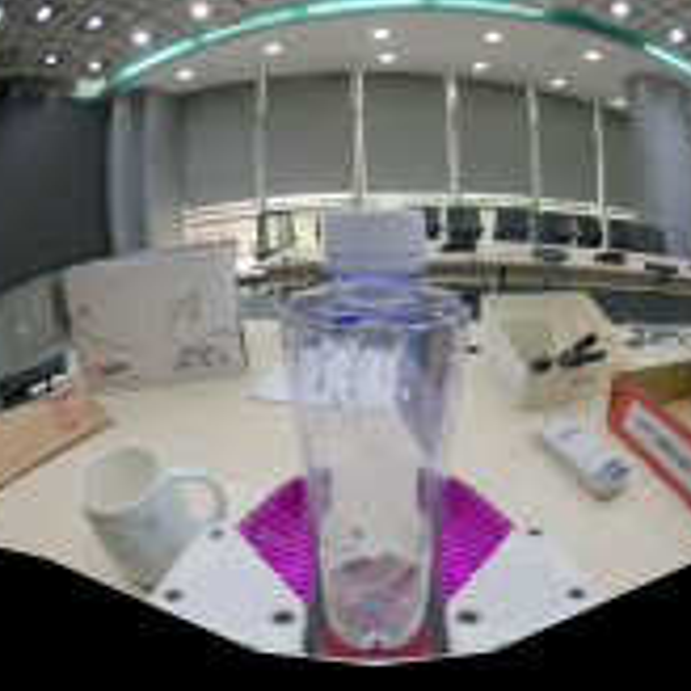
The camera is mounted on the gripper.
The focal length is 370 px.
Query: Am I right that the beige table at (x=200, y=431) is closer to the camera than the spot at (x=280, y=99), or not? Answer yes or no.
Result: Yes.
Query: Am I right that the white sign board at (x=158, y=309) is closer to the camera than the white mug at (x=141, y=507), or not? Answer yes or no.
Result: No.
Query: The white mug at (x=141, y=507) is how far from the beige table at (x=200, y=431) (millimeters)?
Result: About 259 millimeters.
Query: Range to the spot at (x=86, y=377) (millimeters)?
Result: About 534 millimeters.
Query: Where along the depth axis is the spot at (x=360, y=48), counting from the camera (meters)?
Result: About 3.273 meters.
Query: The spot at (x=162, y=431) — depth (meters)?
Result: About 0.456 meters.
